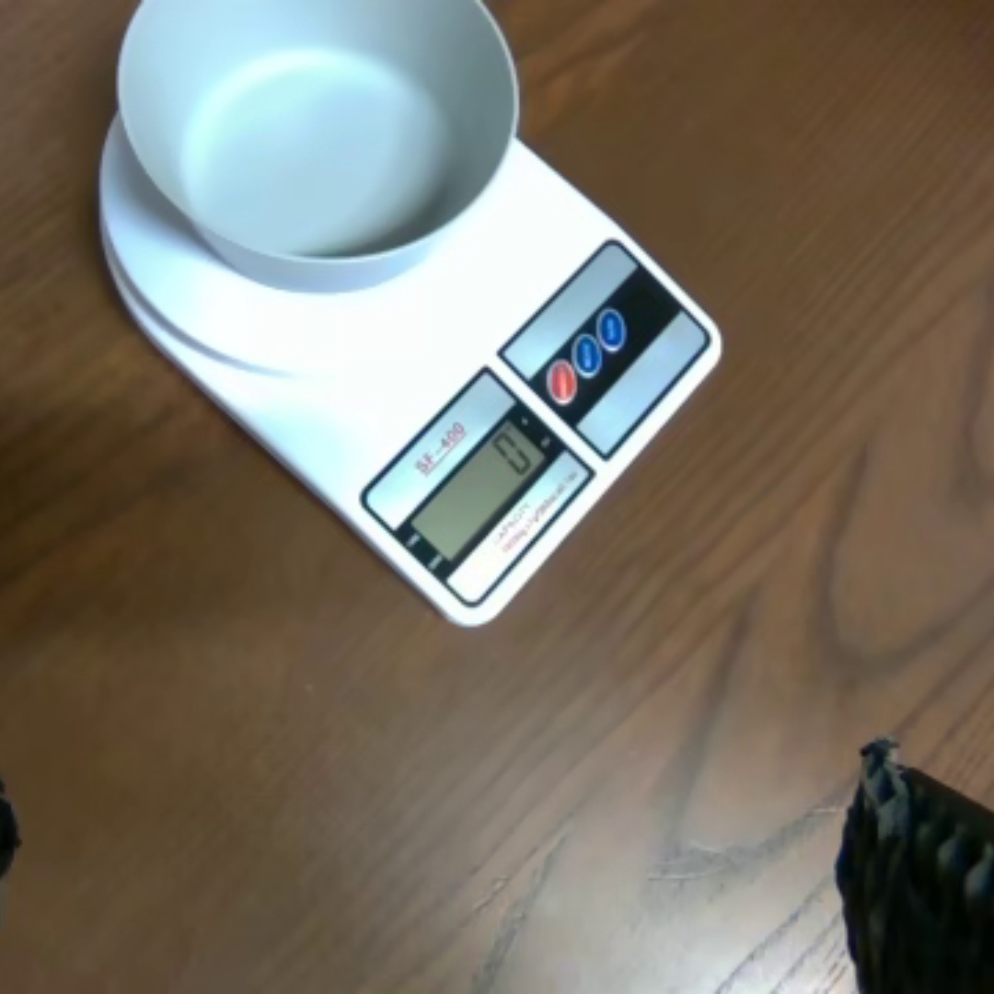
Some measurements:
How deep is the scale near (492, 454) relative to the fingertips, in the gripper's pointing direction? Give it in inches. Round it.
9 in

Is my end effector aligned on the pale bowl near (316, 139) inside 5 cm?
No

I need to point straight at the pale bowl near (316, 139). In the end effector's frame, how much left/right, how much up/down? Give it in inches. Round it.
Left 2 in, up 2 in

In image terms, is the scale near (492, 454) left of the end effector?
No

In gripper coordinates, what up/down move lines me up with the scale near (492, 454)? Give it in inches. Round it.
Down 2 in

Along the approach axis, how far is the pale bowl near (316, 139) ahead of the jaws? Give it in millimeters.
268 mm

